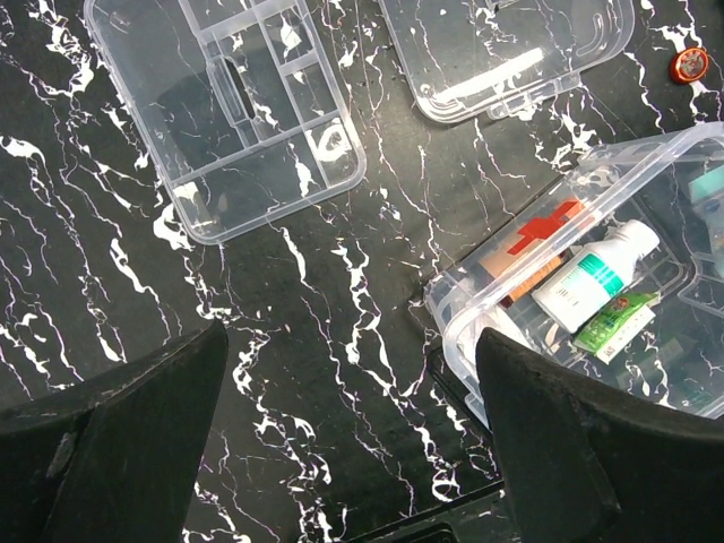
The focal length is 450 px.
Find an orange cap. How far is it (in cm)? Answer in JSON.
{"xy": [690, 65], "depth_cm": 34.5}
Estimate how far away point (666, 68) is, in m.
0.35
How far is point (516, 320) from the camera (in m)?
0.40
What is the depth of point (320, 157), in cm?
36.9
